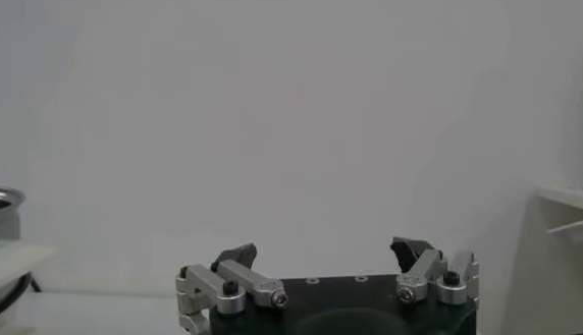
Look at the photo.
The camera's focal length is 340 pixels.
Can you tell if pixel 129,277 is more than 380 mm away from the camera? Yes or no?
Yes.
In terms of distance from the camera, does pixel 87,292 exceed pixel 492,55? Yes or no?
Yes.
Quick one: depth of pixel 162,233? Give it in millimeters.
577
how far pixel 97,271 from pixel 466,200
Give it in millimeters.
638
